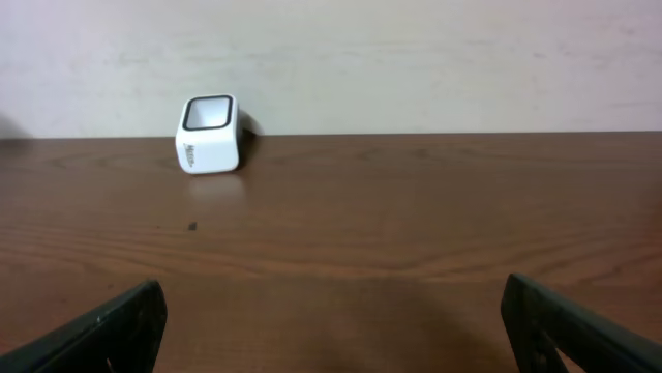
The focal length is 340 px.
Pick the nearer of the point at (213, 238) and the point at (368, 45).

the point at (213, 238)

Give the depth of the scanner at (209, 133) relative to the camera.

18.9 in

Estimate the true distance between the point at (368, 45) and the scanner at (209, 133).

10.9 in

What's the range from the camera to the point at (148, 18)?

21.0 in

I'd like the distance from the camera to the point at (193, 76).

22.6 in

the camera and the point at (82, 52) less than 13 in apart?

no

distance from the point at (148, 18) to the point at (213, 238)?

15.6 in

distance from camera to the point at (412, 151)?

20.9 in

